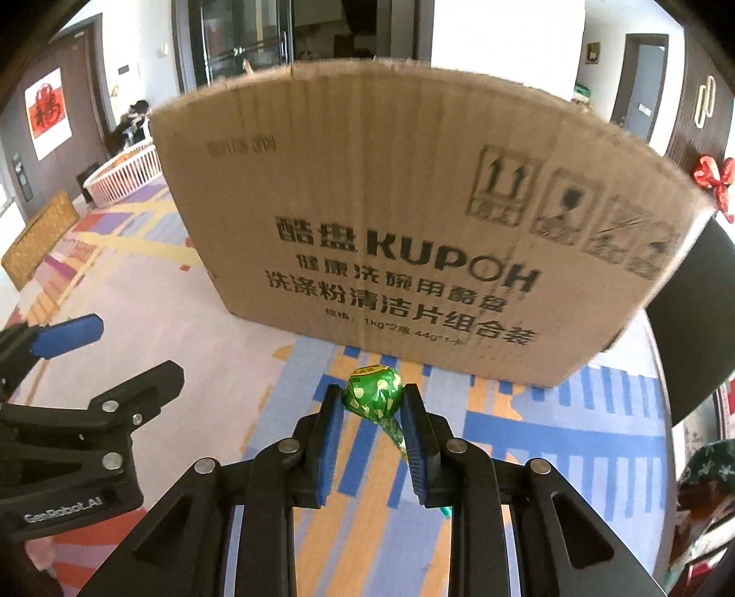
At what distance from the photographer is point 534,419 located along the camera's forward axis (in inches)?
5.57

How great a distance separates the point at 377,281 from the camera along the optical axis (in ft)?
0.396

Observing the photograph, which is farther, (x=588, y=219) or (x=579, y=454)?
(x=579, y=454)

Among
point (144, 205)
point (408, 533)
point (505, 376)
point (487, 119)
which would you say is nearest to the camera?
point (487, 119)

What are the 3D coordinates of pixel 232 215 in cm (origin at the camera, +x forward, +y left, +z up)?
(11.0, 6.2, 4.5)

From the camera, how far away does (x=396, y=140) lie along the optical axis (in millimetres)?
69

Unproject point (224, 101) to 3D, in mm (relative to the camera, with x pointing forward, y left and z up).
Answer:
(65, 50, 73)

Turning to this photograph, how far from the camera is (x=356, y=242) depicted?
0.347 feet

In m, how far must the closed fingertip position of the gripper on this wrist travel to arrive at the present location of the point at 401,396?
0.020

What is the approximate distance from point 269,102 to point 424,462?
4.65 inches

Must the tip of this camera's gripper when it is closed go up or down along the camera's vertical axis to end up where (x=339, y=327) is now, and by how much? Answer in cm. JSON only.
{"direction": "up", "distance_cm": 3.0}

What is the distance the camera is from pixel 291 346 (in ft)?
0.567

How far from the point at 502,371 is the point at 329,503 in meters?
0.120

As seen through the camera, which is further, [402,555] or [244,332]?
[244,332]

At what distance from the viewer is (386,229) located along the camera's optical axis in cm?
9.7

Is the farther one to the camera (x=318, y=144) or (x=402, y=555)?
(x=402, y=555)

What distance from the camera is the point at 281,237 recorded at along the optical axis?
4.48 inches

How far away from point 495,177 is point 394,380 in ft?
0.275

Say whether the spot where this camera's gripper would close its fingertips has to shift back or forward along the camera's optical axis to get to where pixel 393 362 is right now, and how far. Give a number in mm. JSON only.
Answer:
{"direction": "forward", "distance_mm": 38}

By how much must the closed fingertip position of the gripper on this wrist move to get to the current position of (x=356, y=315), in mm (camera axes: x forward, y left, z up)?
(17, 9, 37)

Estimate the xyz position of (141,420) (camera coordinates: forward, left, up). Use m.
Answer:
(0.068, 0.079, -0.036)

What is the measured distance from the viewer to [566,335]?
112mm

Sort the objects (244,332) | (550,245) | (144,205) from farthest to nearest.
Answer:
(144,205)
(244,332)
(550,245)

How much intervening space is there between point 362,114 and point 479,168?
37mm

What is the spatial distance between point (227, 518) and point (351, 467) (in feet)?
0.268

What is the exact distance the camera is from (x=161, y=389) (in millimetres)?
79

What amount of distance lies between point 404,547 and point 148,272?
312 mm
